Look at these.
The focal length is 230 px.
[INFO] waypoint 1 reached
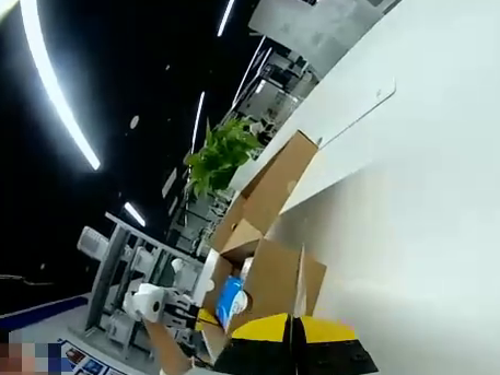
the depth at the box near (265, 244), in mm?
236

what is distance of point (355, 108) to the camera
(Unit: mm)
418

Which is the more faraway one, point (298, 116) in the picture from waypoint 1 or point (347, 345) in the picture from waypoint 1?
point (298, 116) in the picture from waypoint 1

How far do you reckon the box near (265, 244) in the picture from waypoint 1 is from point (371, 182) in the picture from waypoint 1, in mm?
150

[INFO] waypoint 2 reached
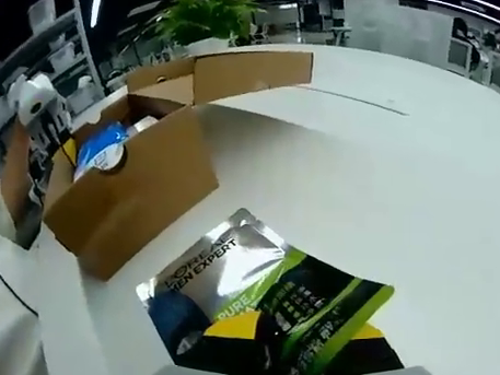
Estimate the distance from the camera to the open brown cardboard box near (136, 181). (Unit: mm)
169

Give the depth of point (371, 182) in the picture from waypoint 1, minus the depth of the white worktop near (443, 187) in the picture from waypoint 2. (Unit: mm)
86

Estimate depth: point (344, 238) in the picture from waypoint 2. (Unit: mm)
158

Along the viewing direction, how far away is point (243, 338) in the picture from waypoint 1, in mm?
76

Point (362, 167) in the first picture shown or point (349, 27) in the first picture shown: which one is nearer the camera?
point (362, 167) in the first picture shown

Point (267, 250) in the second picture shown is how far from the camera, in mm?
160

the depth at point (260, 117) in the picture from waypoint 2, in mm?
342

